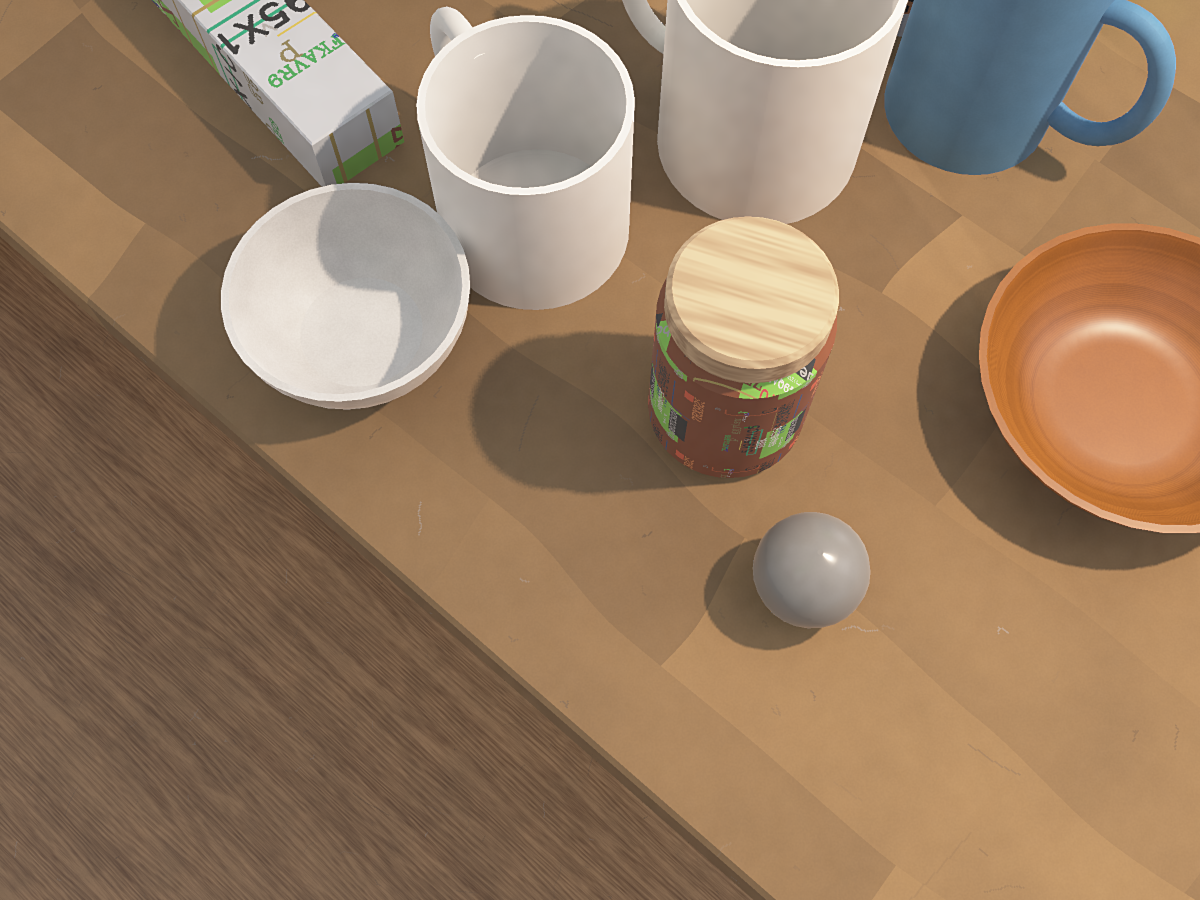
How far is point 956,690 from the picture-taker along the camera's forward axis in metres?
0.48

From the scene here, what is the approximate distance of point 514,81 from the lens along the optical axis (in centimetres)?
52.1

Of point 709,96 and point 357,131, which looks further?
point 357,131

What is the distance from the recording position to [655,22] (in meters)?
0.56

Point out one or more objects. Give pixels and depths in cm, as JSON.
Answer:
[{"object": "ball", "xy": [811, 570], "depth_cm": 45.3}, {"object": "bowl", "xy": [1103, 371], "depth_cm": 52.5}]

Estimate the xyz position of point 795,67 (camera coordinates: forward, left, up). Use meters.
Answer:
(0.457, -0.070, 0.136)

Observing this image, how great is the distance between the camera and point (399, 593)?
1340 millimetres

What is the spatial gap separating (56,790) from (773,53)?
1053mm

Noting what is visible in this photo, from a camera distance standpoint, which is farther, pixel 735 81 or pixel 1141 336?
pixel 1141 336

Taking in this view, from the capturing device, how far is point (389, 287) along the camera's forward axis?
538mm

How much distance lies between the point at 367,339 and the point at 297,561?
34.20 inches

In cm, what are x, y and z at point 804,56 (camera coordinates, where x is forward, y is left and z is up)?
(57.3, -9.1, 17.5)

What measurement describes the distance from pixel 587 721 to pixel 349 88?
278mm

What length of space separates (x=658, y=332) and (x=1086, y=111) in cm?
26.4

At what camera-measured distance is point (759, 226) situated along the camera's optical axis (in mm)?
437

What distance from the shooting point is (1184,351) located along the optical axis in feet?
1.73

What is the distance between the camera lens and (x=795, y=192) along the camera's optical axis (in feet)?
1.75

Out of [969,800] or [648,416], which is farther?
[648,416]
